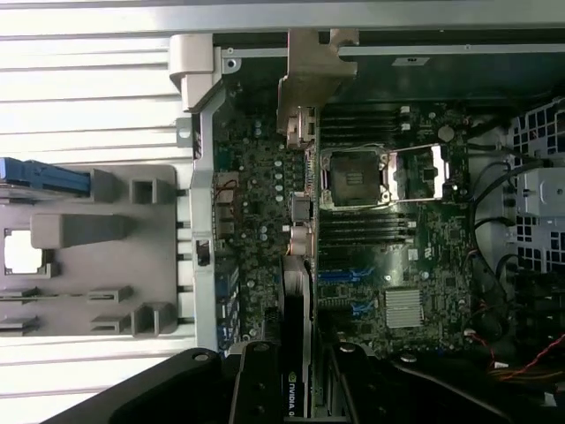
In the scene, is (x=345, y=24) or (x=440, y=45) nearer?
(x=440, y=45)

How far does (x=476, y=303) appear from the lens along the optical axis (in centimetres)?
42.3

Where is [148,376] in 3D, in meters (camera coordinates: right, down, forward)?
(-0.034, 0.041, 0.087)

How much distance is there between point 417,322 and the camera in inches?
16.43

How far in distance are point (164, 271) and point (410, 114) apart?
357mm

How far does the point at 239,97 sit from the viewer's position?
0.375m

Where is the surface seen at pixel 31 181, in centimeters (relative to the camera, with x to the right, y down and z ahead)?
(-21.4, -2.9, 29.3)

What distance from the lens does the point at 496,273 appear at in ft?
1.348

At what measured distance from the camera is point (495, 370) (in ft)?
1.232

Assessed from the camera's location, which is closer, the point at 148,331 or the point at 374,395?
the point at 374,395

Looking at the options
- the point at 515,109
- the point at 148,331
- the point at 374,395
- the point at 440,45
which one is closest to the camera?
the point at 374,395

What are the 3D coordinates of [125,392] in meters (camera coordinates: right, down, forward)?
(-0.036, 0.041, 0.080)

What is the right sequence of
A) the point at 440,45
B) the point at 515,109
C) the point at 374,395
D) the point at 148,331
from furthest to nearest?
the point at 515,109, the point at 148,331, the point at 440,45, the point at 374,395

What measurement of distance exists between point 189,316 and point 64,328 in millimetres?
151

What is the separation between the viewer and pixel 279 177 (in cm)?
40.7

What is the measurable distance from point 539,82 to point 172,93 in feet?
1.368

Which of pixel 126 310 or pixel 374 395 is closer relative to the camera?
pixel 374 395

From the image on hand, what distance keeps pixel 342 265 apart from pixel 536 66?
0.898 feet

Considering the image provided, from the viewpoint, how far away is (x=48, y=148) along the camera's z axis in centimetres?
43.0

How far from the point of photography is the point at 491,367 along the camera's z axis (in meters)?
0.384

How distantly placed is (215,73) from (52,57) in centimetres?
29.9

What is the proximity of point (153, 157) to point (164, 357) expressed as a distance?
250mm

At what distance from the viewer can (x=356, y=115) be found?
0.418 metres
